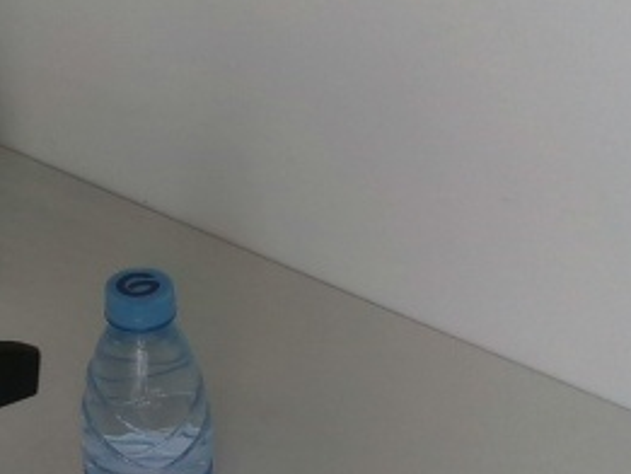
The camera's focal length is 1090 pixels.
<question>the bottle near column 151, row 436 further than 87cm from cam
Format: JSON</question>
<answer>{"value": false}</answer>
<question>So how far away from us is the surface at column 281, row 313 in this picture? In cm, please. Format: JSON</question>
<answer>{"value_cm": 78.1}</answer>
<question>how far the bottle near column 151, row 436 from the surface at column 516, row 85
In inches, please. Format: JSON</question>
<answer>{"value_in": 11.4}</answer>
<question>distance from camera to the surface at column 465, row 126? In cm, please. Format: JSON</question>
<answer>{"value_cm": 66.2}</answer>
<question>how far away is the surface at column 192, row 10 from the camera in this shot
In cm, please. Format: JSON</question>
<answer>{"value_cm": 73.0}</answer>
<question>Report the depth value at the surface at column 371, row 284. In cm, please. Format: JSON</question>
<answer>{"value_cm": 74.7}</answer>
